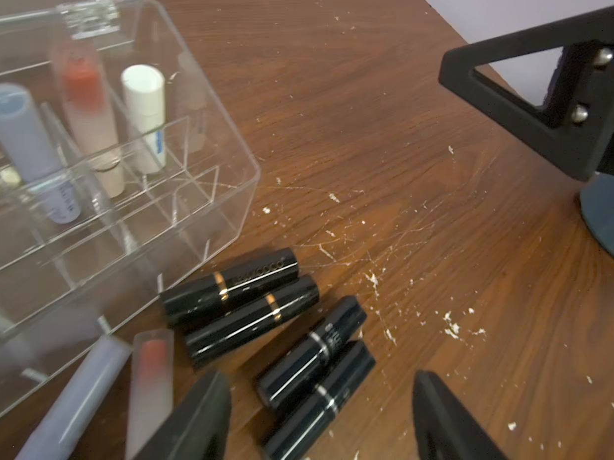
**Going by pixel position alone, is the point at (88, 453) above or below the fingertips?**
Below.

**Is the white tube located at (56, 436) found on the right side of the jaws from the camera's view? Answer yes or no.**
No.

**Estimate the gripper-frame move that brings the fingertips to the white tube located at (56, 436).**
Left: 0.107 m, down: 0.058 m, forward: 0.017 m.

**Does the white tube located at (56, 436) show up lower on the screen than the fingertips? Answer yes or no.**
Yes.

